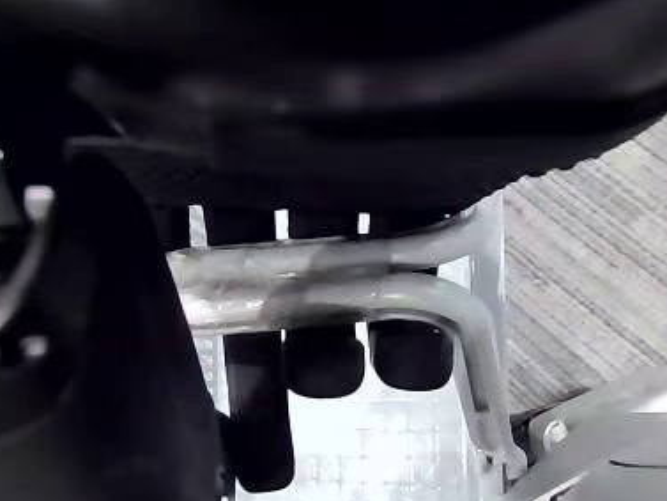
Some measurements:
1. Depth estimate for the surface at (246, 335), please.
I'd say 4.5 in.
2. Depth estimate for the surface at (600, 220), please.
I'd say 21.3 in.
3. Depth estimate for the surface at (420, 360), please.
I'd say 4.4 in.
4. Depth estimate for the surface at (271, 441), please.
I'd say 4.9 in.
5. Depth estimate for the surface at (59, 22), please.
I'd say 1.8 in.
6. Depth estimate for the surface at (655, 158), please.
I'd say 21.2 in.
